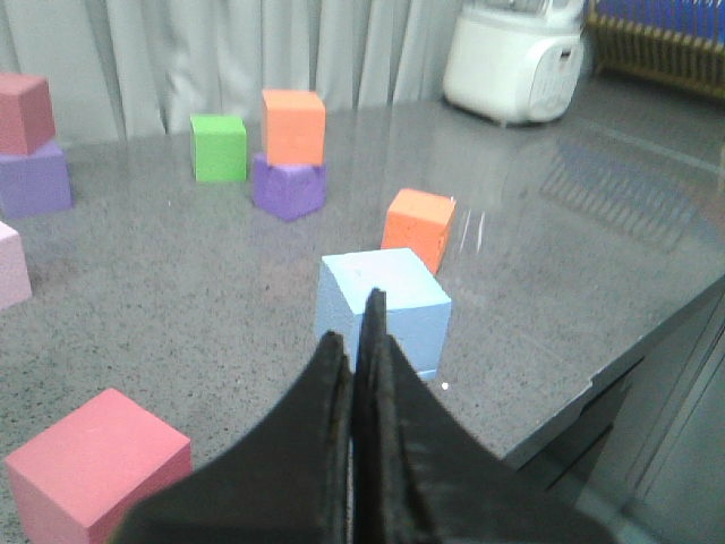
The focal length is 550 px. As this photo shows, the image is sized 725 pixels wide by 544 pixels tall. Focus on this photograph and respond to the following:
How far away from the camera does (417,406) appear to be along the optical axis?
8.9 centimetres

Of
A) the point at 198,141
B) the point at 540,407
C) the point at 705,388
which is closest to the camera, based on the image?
the point at 540,407

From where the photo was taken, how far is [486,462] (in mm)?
73

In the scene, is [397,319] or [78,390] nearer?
[397,319]

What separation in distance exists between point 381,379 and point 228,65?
80.1 cm

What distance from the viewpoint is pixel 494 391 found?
1.392 feet

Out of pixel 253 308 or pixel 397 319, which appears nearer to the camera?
pixel 397 319

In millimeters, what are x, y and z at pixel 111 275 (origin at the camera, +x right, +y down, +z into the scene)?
(-222, 26, 492)

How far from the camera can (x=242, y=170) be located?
2.237 feet

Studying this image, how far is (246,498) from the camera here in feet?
0.20

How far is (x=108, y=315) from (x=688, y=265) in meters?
0.61

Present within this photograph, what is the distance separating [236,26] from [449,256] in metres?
0.47

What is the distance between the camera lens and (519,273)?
22.85 inches

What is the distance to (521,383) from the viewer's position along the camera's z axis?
43.7cm

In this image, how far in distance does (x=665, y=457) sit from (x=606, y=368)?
96.4cm

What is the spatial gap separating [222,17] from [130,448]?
26.13 inches

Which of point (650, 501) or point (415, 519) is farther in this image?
point (650, 501)

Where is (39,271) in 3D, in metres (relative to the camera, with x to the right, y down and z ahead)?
(-0.281, 0.021, 0.485)

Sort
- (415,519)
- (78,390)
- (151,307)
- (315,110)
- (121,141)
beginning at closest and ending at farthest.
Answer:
(415,519), (78,390), (151,307), (315,110), (121,141)

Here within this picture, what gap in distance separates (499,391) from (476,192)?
0.38 metres

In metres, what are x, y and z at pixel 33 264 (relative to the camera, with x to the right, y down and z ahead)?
(-0.291, 0.016, 0.494)

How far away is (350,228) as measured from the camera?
620mm

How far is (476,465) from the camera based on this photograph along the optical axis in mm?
72
